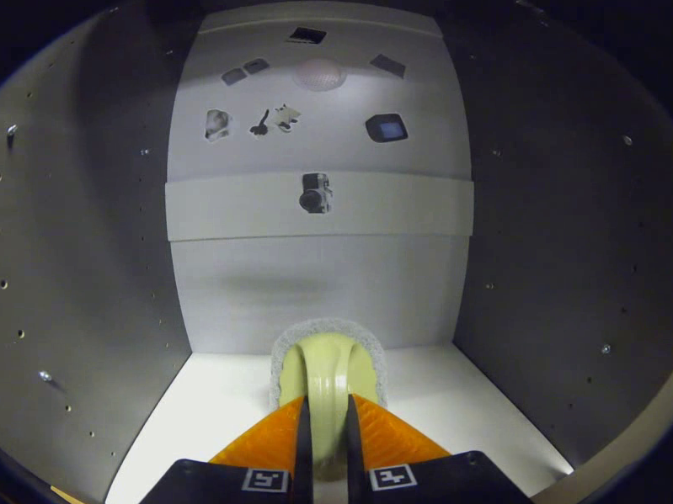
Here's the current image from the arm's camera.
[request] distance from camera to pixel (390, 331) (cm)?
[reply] Roughly 32.6 cm
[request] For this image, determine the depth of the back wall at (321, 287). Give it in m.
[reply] Roughly 0.304 m
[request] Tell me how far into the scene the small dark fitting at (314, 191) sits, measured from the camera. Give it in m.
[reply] Roughly 0.285 m
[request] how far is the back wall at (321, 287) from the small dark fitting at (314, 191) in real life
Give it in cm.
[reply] Roughly 12.0 cm
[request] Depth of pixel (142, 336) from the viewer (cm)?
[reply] Roughly 20.0 cm
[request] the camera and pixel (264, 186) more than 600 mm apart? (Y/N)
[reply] N
